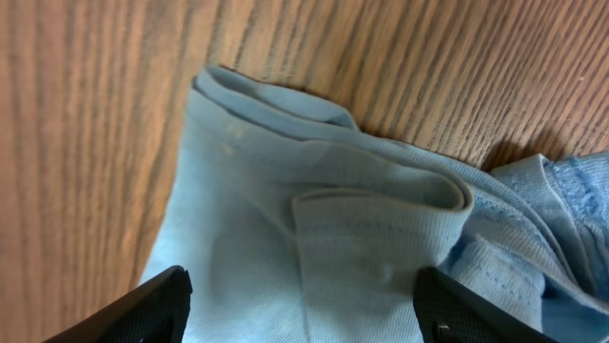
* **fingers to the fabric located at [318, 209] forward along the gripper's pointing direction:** 0.016 m.
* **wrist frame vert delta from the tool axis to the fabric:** 0.017 m up.
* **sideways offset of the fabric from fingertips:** 0.006 m right.
